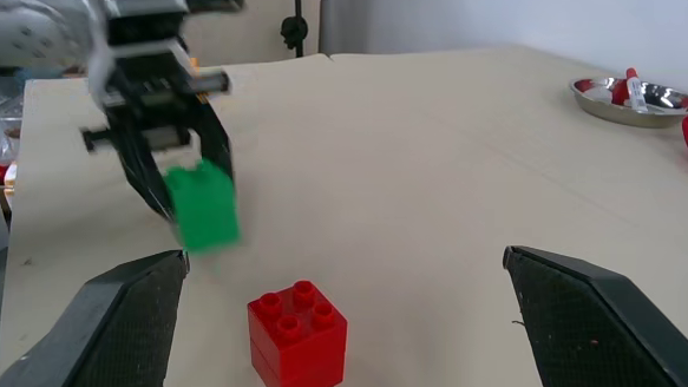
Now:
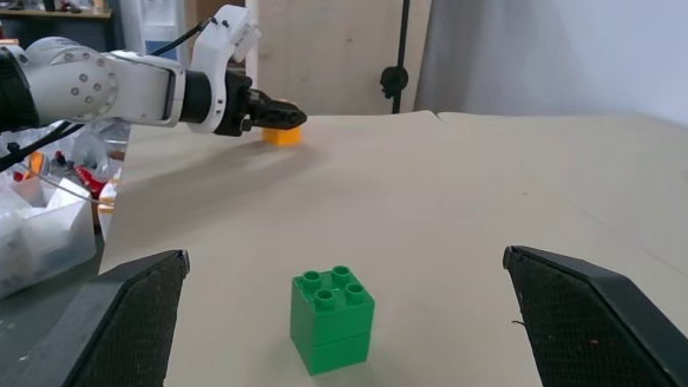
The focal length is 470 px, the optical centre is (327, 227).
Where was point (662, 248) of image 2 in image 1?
[517, 148]
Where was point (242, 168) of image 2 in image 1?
hidden
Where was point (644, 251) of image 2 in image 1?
[502, 152]
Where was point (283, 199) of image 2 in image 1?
hidden
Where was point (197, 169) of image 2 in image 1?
[101, 124]
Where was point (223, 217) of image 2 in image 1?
hidden
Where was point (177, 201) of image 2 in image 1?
[84, 154]
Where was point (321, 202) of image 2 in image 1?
hidden
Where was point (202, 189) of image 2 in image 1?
hidden
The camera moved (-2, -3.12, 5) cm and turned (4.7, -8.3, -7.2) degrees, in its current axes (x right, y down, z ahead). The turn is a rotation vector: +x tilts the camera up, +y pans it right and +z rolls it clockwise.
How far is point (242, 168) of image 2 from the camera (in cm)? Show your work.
Same point in image 1: hidden, so can't triangulate
Depth by eye ≈ 47.8 cm
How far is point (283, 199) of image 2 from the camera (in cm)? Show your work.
Same point in image 1: hidden, so can't triangulate
Depth by eye ≈ 42.0 cm
